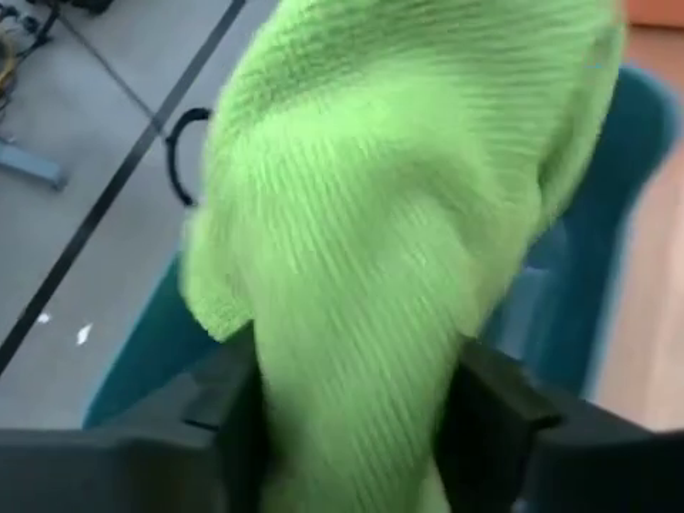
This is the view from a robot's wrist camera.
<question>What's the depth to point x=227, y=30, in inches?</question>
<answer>about 70.3 in</answer>
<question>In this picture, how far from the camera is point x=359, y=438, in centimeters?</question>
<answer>about 7.6 cm</answer>
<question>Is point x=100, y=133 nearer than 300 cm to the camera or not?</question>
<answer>yes</answer>
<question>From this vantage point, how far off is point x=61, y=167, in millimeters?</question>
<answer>about 1642 mm</answer>
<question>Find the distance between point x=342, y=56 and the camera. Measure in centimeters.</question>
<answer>about 8.7 cm</answer>
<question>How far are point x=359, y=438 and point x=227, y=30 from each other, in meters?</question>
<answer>about 1.993 m</answer>
